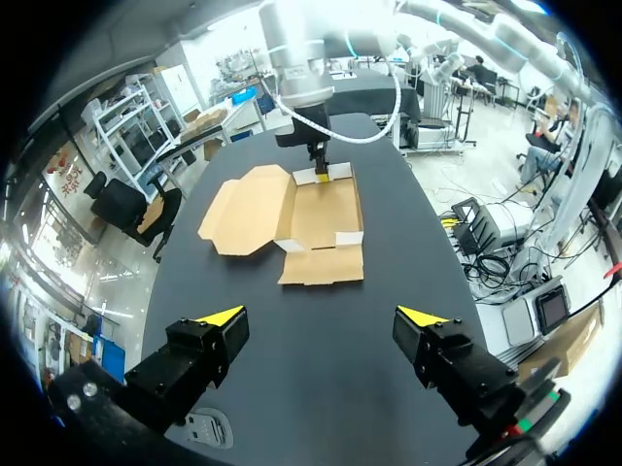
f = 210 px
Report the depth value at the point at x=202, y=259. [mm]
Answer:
~419 millimetres
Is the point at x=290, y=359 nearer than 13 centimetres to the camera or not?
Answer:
No
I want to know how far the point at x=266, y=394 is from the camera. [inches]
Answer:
~9.3 inches
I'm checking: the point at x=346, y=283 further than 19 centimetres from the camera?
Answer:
Yes
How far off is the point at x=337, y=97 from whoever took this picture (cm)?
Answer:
~102.2 centimetres
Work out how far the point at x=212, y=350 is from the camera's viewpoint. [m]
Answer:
~0.066 metres
